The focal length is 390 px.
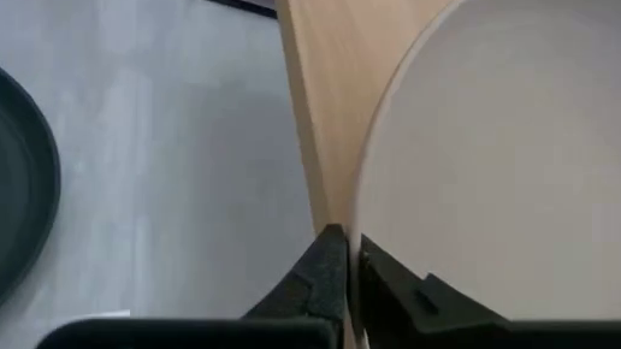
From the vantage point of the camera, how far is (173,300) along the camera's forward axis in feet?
0.78

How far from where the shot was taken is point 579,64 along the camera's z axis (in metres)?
0.15

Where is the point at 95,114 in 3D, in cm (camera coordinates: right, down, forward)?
(-14.7, -4.1, 26.2)

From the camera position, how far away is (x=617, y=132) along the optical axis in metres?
0.16

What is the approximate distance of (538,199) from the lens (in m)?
0.15

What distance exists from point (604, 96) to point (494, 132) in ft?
0.19

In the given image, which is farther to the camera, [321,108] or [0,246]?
[0,246]

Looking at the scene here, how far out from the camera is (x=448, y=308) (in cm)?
6.2

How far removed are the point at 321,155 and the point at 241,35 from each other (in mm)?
259

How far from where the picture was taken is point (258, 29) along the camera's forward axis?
0.38m

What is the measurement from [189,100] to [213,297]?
0.15 metres

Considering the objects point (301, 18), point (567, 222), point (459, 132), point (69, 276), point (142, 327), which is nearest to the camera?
point (142, 327)

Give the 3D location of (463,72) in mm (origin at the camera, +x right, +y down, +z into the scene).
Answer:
(51, -34, 130)

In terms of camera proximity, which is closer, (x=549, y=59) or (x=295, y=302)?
(x=295, y=302)

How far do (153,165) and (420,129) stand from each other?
0.20 meters

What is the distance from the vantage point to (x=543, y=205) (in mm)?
152

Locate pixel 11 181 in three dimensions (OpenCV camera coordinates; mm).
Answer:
(-164, 4, 210)

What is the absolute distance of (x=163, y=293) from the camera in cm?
23.6

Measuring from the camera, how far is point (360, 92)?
0.566 feet

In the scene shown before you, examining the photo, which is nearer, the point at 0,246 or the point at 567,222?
the point at 567,222

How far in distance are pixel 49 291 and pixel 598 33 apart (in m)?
0.28

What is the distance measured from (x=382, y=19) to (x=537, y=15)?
89 mm

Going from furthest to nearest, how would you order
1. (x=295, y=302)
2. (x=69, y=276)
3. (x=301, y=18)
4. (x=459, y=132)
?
(x=69, y=276)
(x=301, y=18)
(x=459, y=132)
(x=295, y=302)
